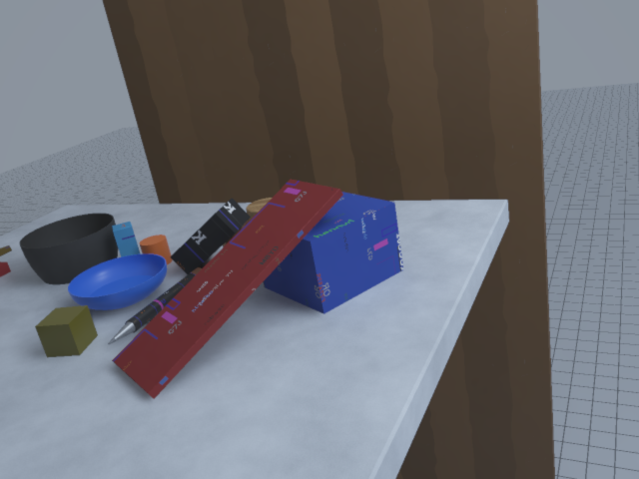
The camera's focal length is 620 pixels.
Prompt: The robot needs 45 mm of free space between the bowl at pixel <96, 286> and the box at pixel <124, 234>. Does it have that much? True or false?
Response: false

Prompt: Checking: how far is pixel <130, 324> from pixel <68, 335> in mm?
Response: around 51 mm

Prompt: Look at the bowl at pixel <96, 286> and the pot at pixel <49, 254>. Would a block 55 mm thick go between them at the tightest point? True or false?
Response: false

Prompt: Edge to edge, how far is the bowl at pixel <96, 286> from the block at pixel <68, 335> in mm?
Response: around 26 mm

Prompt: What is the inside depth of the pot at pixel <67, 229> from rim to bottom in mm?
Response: around 44 mm

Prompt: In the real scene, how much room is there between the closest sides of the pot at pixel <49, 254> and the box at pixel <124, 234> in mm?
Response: around 7 mm

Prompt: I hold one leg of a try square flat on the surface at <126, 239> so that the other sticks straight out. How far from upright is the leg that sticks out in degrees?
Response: around 90°

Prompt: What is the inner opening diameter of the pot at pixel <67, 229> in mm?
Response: around 104 mm

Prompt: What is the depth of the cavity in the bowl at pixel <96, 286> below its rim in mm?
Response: around 20 mm

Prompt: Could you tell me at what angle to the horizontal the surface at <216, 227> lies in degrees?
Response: around 90°

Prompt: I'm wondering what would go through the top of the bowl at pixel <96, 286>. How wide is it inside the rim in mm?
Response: around 96 mm

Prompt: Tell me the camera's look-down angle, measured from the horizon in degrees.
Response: around 21°

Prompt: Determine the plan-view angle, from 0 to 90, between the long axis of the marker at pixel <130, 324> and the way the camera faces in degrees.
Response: around 29°

